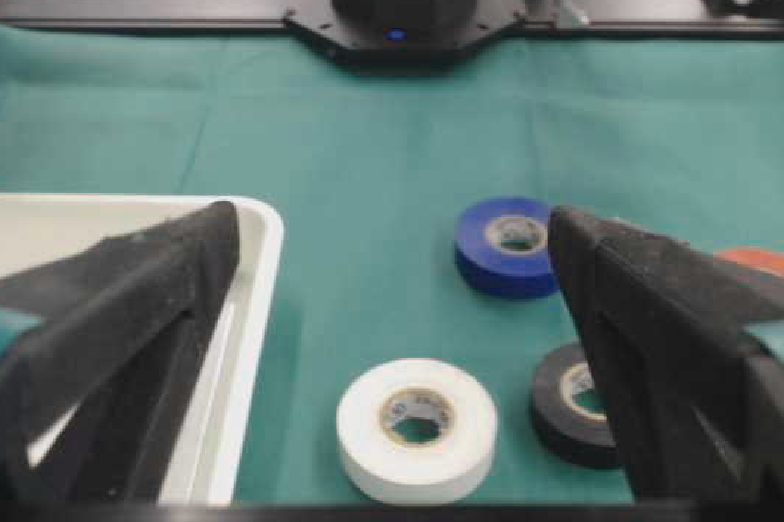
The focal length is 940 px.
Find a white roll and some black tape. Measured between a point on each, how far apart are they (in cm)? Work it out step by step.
White roll: at (434, 469), depth ≈ 42.4 cm
Black tape: at (575, 432), depth ≈ 44.3 cm
Gap across the image ≈ 6.9 cm
Depth gap = 44.3 - 42.4 = 1.9 cm
Distance = √(gap across the image² + depth gap²) = √(6.9² + 1.9²) = 7.2 cm
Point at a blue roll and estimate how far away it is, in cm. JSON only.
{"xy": [503, 260], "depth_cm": 54.2}
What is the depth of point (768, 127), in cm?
69.3
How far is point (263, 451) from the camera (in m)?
0.454
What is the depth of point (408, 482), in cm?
41.9
